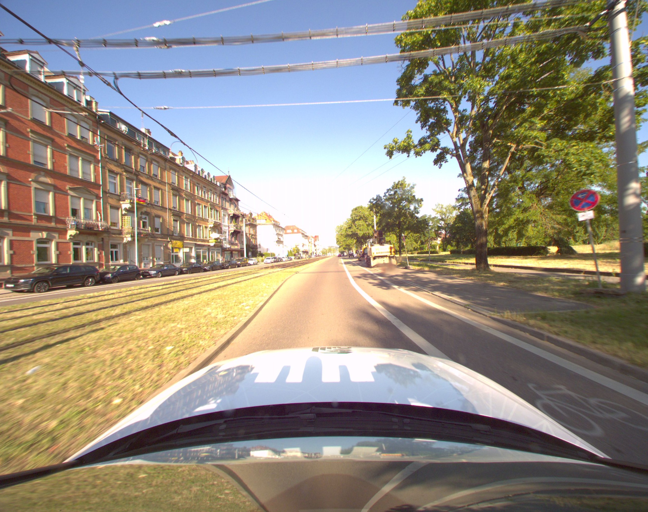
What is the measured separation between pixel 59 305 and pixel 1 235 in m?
15.6

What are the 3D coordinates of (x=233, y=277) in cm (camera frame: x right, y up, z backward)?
(-683, -164, -1743)

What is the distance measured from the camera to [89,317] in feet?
20.7

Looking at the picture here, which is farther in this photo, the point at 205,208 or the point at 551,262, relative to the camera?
the point at 205,208

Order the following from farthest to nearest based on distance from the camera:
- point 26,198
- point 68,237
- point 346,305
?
point 68,237 → point 26,198 → point 346,305

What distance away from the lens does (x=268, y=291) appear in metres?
9.75

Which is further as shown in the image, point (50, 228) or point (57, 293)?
point (50, 228)

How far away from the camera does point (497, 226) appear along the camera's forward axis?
20401 millimetres

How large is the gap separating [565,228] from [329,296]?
19988 mm

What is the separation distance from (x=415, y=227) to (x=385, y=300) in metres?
23.0

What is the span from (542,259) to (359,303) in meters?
16.9

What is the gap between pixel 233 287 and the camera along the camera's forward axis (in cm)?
1132

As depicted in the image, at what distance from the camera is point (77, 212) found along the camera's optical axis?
23.7m

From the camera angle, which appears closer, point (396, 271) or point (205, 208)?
point (396, 271)

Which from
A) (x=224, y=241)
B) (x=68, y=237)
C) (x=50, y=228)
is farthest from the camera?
(x=224, y=241)

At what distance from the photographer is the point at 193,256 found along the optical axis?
3850cm

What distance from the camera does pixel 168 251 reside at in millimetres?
33037

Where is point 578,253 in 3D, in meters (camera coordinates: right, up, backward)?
(17.65, 0.09, -17.12)

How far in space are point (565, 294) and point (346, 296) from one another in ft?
21.7

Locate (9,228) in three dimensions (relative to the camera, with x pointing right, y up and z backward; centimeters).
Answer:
(-2263, 184, -1722)

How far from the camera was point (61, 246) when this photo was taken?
20362 millimetres

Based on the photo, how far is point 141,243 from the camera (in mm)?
28228

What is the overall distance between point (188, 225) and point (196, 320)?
38.2 metres
